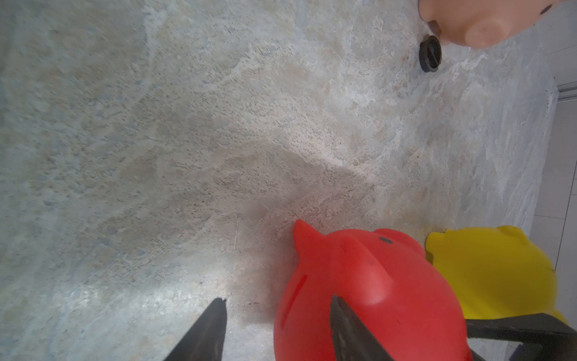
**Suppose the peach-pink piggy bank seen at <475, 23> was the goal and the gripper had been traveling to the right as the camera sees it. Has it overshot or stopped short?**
stopped short

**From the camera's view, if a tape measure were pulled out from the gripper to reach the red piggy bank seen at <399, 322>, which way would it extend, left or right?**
right

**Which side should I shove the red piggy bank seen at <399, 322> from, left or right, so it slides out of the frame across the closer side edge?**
left

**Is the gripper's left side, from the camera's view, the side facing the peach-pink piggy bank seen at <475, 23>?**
no

